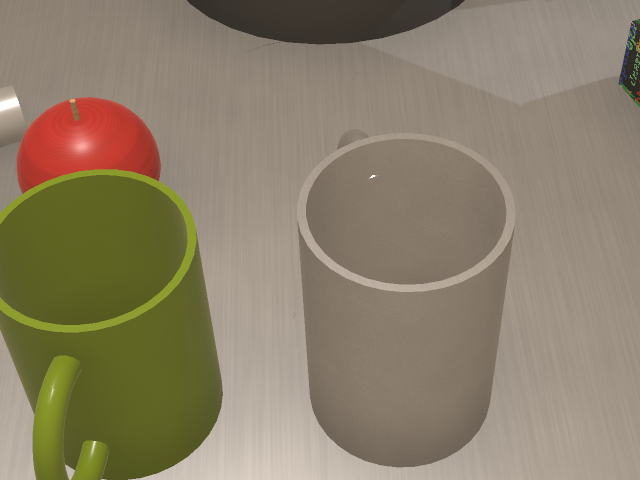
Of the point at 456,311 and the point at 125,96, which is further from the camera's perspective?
the point at 125,96

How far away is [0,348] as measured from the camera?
1.566 ft

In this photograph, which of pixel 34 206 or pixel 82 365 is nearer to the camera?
pixel 82 365

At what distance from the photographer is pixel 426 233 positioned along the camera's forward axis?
1.427 ft

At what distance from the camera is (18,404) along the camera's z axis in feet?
1.503

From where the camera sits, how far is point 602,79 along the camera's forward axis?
57.8 centimetres

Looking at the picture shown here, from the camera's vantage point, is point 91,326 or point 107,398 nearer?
point 91,326

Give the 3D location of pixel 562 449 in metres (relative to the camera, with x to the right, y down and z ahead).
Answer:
(0.093, 0.080, 0.436)

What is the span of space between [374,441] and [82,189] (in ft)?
0.466

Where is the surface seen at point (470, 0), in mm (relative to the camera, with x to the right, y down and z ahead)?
(83, -132, 626)

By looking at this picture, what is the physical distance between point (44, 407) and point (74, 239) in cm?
8.9

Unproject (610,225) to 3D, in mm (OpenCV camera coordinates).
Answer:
(131, -7, 512)

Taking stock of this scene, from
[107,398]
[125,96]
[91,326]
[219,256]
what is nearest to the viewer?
[91,326]

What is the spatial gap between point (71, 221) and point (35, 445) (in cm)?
9.6

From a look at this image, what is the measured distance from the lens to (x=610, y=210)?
1.699 ft

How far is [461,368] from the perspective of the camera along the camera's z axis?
39.4 centimetres

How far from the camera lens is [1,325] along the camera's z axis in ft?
1.258

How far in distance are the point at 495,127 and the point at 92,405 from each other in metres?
0.257

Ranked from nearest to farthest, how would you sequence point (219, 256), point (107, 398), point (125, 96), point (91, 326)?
point (91, 326), point (107, 398), point (219, 256), point (125, 96)

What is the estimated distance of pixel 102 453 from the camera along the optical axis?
41.2cm

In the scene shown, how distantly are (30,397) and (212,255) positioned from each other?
12.1cm

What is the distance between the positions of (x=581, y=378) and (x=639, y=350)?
0.095 ft

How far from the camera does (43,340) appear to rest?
1.214ft
